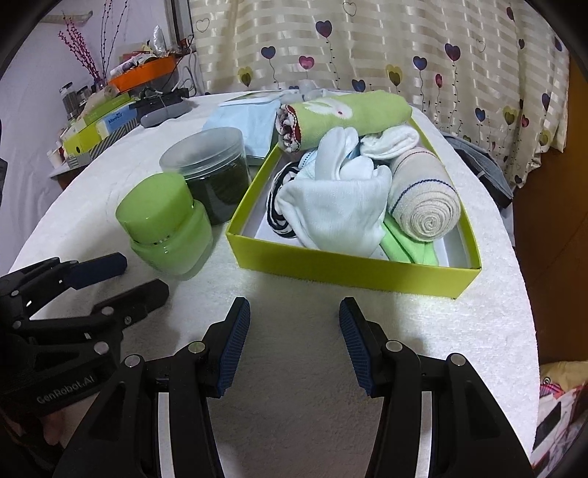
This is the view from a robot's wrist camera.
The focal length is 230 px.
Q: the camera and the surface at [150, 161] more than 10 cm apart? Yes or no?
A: yes
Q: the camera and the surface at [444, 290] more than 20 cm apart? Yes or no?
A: no
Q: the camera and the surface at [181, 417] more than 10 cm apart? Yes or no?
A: no
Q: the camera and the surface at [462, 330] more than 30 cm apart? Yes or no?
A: no
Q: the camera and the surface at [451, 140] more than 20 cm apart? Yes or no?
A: yes
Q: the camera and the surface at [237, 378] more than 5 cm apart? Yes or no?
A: yes
